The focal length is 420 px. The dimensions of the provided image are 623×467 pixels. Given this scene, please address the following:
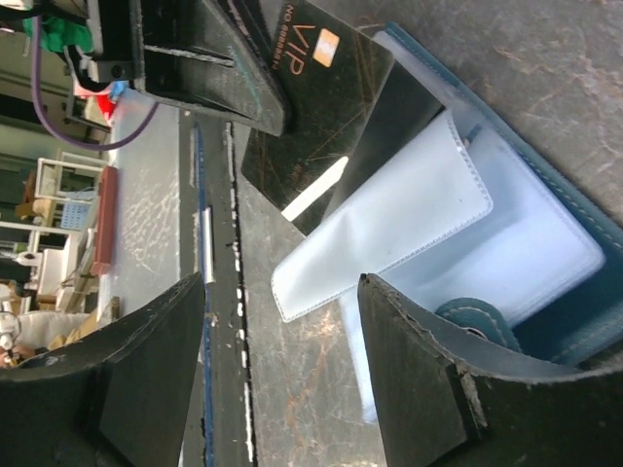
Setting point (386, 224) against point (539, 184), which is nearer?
point (539, 184)

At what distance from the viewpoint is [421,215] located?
0.140 metres

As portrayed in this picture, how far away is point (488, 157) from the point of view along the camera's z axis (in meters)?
0.139

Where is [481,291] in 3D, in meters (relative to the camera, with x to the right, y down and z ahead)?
(0.050, 0.017, 0.126)

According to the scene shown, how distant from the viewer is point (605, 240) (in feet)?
0.377

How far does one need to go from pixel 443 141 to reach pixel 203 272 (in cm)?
26.3

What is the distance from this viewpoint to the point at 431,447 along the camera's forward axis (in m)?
0.079

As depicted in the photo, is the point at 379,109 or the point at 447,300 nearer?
the point at 447,300

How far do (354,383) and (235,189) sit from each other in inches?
7.49

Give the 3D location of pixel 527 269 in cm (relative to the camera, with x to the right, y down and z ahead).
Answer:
(5.8, 1.0, 11.7)

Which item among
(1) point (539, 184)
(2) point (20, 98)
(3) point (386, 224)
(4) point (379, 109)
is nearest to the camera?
(1) point (539, 184)

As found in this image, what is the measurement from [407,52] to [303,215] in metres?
0.081

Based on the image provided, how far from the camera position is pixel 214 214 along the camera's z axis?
0.355 m

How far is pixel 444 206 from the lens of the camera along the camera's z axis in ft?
0.440

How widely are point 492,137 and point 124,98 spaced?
85.5 cm

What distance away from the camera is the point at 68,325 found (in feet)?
3.579

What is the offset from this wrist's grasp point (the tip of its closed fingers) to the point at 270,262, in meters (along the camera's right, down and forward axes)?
(-0.016, 0.001, 0.120)

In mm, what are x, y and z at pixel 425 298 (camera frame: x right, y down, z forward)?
(38, 22, 144)

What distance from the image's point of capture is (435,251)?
0.144 metres

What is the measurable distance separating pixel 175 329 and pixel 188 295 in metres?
0.016

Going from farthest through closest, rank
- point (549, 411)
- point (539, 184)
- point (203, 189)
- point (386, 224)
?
point (203, 189)
point (386, 224)
point (539, 184)
point (549, 411)

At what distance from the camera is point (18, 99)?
486.9 centimetres

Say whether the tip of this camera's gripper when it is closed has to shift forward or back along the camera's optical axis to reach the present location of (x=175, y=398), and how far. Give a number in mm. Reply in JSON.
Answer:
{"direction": "back", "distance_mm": 41}

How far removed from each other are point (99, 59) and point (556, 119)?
0.626ft

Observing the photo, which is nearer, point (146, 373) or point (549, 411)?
point (549, 411)

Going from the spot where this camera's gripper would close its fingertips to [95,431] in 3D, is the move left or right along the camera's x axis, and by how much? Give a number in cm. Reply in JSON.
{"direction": "left", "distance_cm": 2.3}

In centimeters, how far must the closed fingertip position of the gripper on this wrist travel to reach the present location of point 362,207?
4.1
